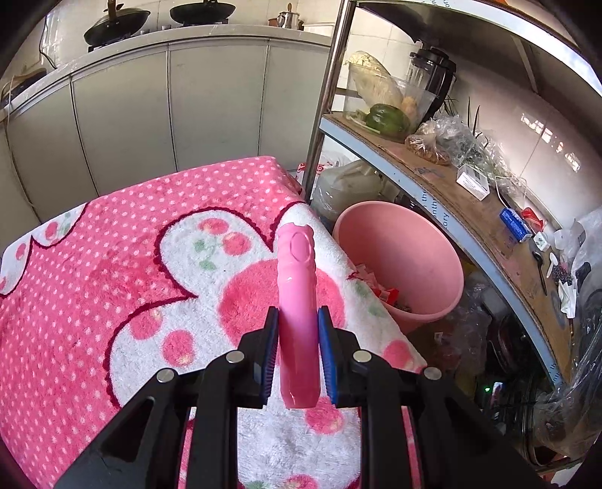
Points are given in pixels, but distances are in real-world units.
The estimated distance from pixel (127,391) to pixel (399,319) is twenty-nine centimetres.
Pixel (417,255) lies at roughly forty-one centimetres from the camera.
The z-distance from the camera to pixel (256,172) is thirty-two centimetres.
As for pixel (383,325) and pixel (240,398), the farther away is pixel (383,325).
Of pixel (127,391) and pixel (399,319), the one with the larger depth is pixel (399,319).
